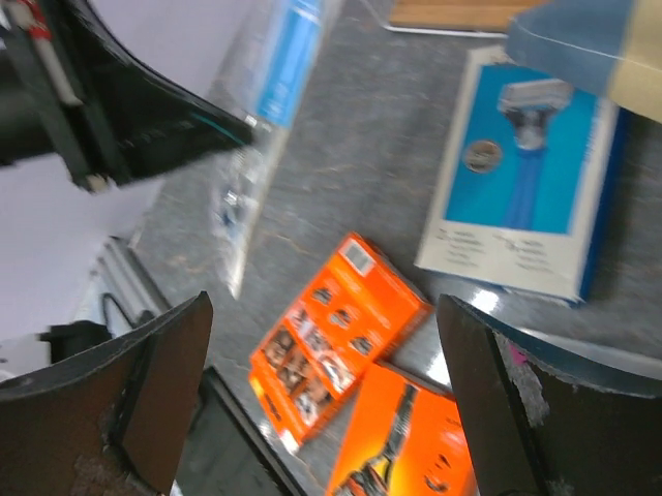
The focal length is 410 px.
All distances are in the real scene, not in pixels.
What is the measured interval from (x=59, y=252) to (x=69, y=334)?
0.329 m

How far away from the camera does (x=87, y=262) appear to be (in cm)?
73.1

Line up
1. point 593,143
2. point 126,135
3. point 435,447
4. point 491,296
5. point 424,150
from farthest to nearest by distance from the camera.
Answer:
point 424,150
point 491,296
point 435,447
point 593,143
point 126,135

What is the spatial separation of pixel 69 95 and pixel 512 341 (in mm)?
225

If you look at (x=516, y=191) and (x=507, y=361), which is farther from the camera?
(x=516, y=191)

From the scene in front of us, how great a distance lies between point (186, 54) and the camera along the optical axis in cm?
65.9

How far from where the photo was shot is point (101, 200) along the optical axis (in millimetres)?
693

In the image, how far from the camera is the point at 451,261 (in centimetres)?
30.4

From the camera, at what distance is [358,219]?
0.407 meters

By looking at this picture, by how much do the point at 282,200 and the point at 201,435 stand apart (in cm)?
29.1

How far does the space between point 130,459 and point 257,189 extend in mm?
190

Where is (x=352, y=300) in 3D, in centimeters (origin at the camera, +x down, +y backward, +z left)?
(4.6, -36.0, -2.1)

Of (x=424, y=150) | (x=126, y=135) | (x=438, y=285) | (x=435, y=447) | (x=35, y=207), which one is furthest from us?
(x=35, y=207)

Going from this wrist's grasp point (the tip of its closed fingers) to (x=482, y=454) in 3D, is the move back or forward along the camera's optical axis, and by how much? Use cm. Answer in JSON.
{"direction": "back", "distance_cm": 4.0}

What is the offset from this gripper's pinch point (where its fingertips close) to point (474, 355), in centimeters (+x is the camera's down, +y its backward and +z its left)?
(0.9, 3.5, -4.3)

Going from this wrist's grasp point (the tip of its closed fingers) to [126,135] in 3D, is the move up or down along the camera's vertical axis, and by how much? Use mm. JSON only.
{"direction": "up", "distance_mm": 85}

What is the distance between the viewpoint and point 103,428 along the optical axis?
0.079 m

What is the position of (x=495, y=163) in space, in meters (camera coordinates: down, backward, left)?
(-0.064, -0.303, -0.126)

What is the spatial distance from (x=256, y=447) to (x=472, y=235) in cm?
31.1

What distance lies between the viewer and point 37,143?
0.213 m

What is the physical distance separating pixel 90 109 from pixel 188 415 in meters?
0.172

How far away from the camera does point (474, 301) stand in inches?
12.65

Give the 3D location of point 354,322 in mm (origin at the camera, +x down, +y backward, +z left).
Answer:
(65, -355, -22)

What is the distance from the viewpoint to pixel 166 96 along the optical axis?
0.231 meters

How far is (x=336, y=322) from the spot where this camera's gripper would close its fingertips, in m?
0.221

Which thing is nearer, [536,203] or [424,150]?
[536,203]
